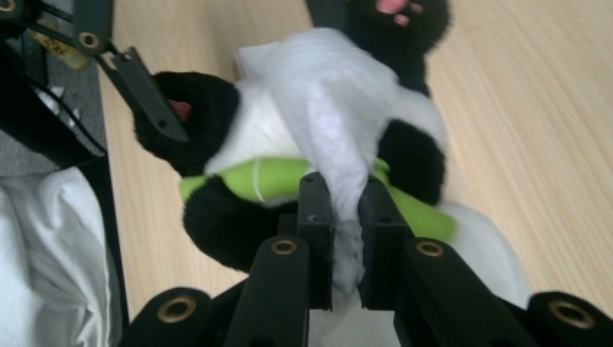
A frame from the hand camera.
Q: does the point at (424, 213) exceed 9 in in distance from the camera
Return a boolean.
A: false
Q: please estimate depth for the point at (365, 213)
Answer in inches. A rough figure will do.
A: 3 in
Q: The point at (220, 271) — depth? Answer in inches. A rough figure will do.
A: 9 in
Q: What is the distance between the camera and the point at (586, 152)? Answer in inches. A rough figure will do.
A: 9 in
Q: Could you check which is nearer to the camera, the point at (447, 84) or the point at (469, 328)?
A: the point at (469, 328)
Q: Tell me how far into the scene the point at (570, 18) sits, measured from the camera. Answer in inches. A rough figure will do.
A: 11 in
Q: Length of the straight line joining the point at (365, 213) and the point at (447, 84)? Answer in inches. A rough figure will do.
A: 9 in
